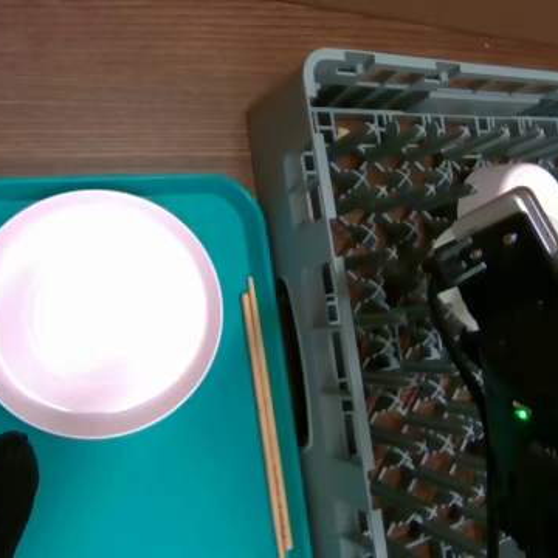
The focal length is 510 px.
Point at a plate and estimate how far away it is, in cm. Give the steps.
Location: (92, 301)
Opposite edges: (93, 191), (93, 437)
Size in the image = 437 - 191 = 246 px
Real size ≈ 18.6 cm
Distance = focal length · real size / size in the image = 510 · 18.6 / 246 = 38.6 cm
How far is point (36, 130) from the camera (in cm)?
39.6
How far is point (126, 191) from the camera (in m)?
0.41
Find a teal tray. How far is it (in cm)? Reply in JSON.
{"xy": [157, 493], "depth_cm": 40.0}
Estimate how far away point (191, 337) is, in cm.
41.5
